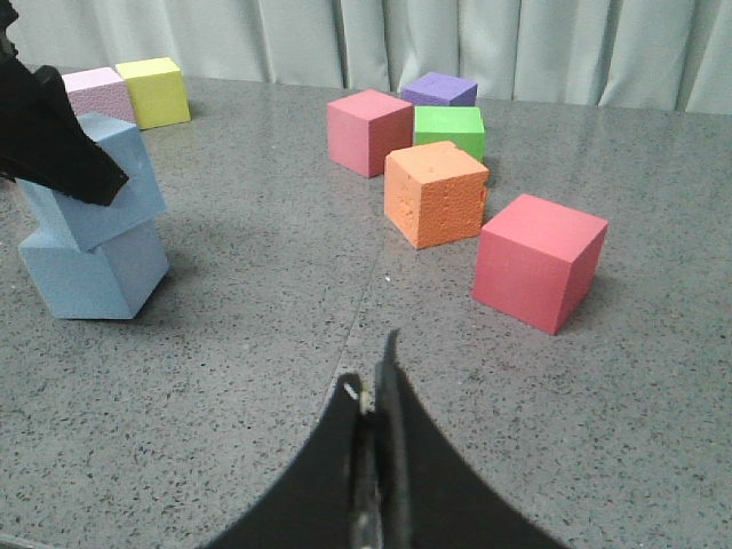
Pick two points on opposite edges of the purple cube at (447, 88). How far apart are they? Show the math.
Real span ~ 7.7 cm
Edge pixels: (403, 87), (476, 90)
Span in pixels = sqrt((476 - 403)**2 + (90 - 87)**2) = 73 px
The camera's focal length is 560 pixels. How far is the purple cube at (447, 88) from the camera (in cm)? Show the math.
Distance = focal length * real span / span in pixels = 560 * 7.7 / 73 = 59.1 cm
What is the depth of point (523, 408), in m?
0.323
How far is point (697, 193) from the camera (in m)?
0.525
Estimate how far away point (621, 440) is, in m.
0.305
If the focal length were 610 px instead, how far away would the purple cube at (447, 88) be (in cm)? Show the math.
Distance = focal length * real span / span in pixels = 610 * 7.7 / 73 = 64.3 cm
